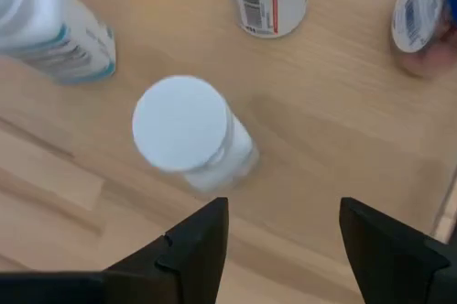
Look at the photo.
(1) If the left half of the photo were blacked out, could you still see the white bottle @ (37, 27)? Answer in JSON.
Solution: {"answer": "no"}
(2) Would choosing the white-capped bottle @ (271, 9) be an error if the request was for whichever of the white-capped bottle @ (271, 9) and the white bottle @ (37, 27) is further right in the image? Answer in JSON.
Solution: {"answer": "no"}
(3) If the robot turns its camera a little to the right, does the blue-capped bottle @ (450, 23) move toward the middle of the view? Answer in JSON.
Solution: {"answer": "yes"}
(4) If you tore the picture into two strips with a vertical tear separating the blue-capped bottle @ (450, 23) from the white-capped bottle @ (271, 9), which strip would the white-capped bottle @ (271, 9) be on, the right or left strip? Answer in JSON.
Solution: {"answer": "left"}
